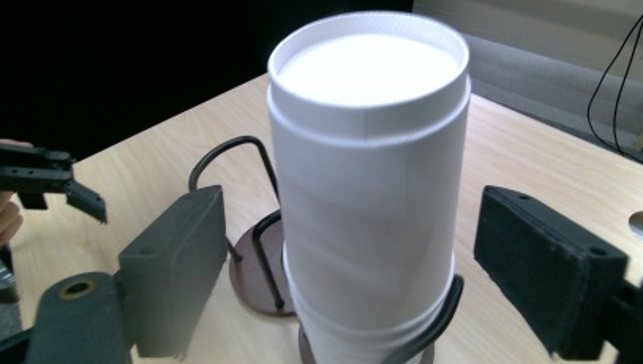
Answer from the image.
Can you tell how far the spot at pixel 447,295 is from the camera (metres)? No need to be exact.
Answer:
The camera is separated from the spot at pixel 447,295 by 0.17 m.
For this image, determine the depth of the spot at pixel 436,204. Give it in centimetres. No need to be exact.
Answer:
Measured from the camera, the spot at pixel 436,204 is 11 cm away.
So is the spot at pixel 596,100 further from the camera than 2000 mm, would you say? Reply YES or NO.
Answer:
NO
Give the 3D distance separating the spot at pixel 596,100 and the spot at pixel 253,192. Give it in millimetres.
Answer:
Measured in 3D, the distance from the spot at pixel 596,100 to the spot at pixel 253,192 is 1465 mm.
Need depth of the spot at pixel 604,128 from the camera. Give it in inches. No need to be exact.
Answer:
The distance between the lens and the spot at pixel 604,128 is 52 in.
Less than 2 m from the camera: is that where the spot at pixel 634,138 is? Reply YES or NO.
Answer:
YES
